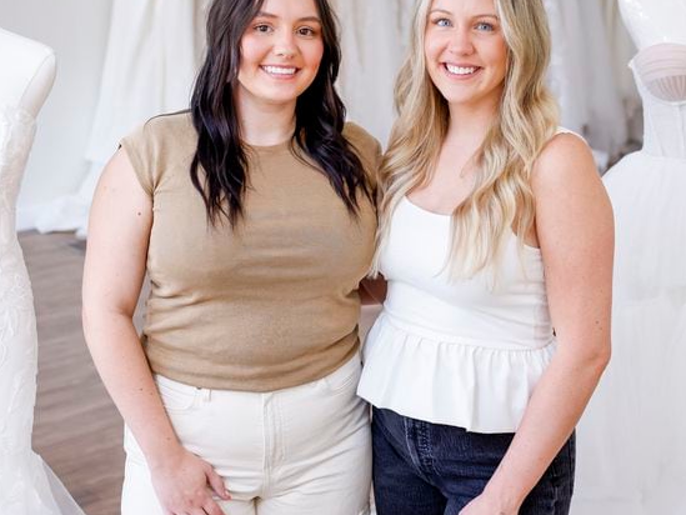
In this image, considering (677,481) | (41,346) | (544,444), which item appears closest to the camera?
(544,444)

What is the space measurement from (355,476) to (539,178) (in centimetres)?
56

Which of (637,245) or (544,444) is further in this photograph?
(637,245)

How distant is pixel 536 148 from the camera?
5.36ft

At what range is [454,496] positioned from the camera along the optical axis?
173 centimetres

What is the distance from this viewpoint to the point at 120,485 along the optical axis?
324 cm

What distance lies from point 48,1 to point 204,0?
2.83 ft

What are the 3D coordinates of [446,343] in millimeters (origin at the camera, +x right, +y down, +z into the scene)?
(154, 127, 1710)

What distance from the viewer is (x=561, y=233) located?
1.61m

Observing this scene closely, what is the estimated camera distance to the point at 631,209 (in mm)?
2763

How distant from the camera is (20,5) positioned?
5862 mm

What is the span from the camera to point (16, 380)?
2072mm

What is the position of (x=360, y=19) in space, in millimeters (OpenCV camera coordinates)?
(94, -1281, 6165)

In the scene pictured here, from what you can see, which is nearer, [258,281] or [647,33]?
[258,281]

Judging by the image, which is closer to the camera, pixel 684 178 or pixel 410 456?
pixel 410 456

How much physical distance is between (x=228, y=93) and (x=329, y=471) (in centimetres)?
61

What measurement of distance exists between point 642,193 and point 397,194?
119cm

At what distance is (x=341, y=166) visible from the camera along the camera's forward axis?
1783 millimetres

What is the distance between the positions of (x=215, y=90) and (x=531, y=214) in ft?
1.66

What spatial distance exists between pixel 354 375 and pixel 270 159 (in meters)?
0.37

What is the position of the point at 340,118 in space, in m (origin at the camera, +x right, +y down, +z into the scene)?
(0.00, -0.23, 1.85)

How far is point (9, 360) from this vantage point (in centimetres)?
205

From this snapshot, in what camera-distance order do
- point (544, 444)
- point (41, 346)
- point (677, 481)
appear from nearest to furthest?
point (544, 444) → point (677, 481) → point (41, 346)
